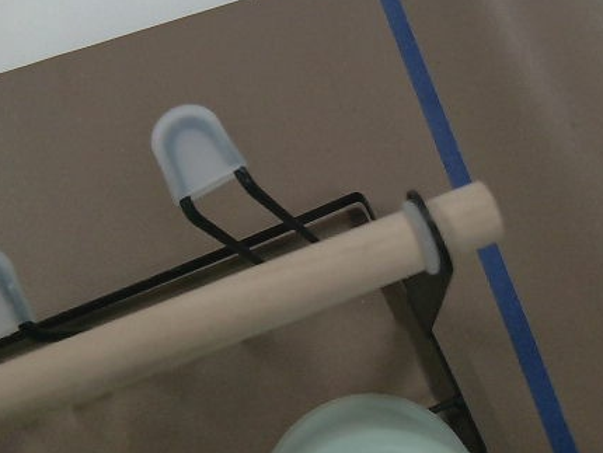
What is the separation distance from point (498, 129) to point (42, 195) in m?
0.248

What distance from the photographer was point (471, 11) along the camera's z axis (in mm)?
352

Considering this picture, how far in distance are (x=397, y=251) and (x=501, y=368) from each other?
0.191 metres

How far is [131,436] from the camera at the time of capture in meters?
0.317

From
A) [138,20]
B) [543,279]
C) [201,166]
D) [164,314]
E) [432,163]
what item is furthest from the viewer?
[138,20]

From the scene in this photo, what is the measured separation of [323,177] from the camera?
1.120ft

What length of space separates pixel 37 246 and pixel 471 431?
23.9 centimetres

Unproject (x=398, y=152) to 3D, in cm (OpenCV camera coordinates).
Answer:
(5.1, -3.9, 33.9)

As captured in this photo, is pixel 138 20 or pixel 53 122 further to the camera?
pixel 138 20

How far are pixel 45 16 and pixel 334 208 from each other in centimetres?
32.4

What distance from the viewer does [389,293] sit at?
1.047 ft

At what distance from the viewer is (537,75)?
339 mm

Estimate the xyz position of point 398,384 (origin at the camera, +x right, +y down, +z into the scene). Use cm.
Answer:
(4.6, 7.4, 30.7)

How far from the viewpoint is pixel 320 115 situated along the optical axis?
351mm

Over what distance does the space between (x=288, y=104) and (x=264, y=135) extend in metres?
0.022

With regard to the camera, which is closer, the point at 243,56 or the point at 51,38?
the point at 243,56

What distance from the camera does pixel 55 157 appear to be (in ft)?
1.200

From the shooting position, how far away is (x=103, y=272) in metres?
0.344

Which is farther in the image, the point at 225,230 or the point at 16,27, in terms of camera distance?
the point at 16,27

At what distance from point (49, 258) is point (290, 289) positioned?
0.249 meters

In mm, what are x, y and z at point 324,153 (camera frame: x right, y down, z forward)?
(12, -39, 345)

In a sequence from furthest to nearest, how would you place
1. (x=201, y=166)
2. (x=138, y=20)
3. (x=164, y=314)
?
(x=138, y=20) > (x=201, y=166) > (x=164, y=314)

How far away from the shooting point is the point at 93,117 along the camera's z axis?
370 millimetres
